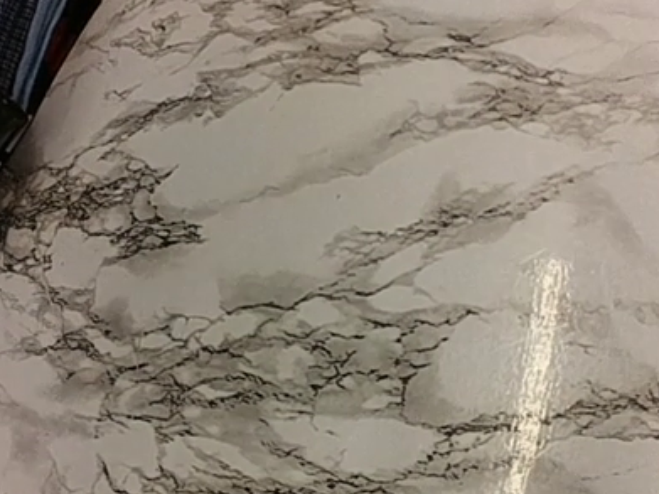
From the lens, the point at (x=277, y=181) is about 30.7 centimeters away.
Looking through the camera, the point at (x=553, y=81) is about 27.0 centimeters away.
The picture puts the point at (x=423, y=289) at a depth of 25.5 centimeters.
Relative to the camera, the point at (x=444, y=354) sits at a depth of 24.1 centimeters.
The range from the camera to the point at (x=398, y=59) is 31.0 centimeters.
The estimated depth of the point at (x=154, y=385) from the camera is 28.8 centimeters.
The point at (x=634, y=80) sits 25.5 centimeters from the camera.
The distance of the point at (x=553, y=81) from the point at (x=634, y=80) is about 4.2 centimeters.
